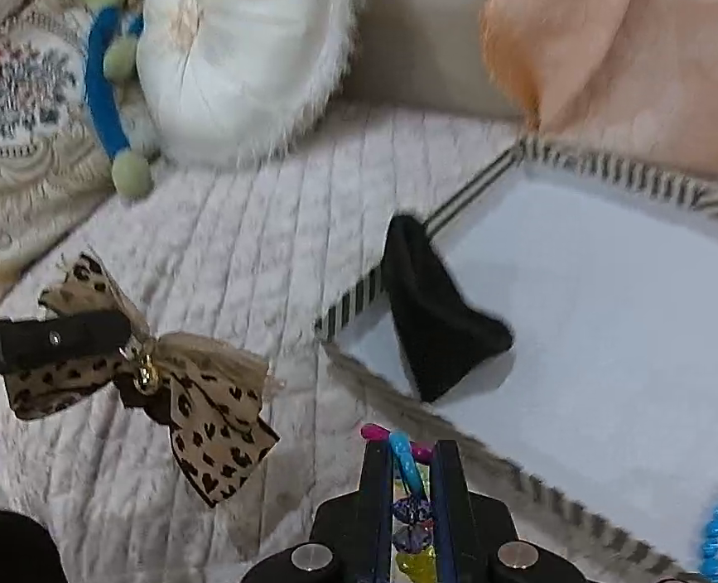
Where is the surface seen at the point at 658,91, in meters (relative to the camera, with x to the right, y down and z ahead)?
(0.235, -0.165, 0.336)

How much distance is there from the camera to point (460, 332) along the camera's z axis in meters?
0.254

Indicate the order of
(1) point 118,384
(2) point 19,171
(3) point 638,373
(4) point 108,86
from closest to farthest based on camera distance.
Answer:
(1) point 118,384
(3) point 638,373
(2) point 19,171
(4) point 108,86

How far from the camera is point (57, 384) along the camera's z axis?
183 mm

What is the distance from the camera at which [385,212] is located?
428 mm

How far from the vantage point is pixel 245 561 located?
240 mm

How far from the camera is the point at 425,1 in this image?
1.612 feet

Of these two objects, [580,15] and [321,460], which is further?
[580,15]

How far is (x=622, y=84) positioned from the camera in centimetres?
36.2

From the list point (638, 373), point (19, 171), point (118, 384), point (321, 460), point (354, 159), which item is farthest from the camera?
point (19, 171)

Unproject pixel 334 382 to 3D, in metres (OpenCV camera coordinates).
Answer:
(-0.016, 0.056, 0.313)

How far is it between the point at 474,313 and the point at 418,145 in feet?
0.925

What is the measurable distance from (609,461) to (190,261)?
1.309 ft

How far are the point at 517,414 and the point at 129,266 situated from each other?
432 mm

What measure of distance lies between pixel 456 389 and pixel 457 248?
0.391 ft

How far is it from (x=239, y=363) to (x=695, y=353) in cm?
23.9

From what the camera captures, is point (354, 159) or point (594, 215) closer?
point (594, 215)

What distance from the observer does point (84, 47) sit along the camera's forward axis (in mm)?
656

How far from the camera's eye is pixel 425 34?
0.522 m

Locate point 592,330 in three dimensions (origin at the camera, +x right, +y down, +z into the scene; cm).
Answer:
(13.5, 2.2, 27.3)

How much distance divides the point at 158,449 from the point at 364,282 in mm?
177

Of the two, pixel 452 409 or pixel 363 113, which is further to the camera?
pixel 363 113

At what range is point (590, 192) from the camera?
350 mm
